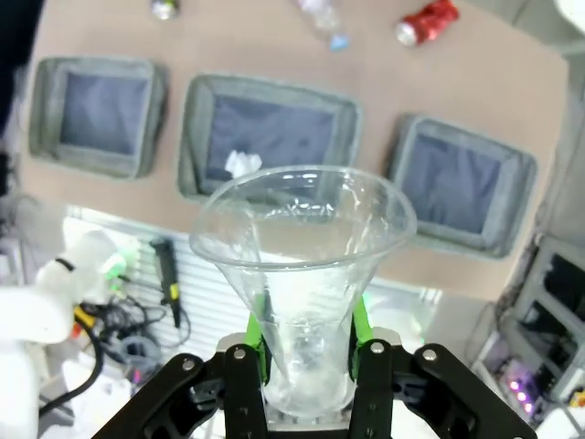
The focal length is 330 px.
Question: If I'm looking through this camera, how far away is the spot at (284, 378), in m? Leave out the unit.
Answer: 0.125

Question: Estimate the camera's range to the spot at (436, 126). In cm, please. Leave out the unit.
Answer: 54.9

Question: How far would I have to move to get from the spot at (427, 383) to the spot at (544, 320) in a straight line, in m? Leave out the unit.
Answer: 2.005

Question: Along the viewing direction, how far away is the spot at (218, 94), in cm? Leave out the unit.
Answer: 56.0

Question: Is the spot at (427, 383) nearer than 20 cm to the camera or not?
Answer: yep

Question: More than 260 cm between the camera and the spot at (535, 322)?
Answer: nope

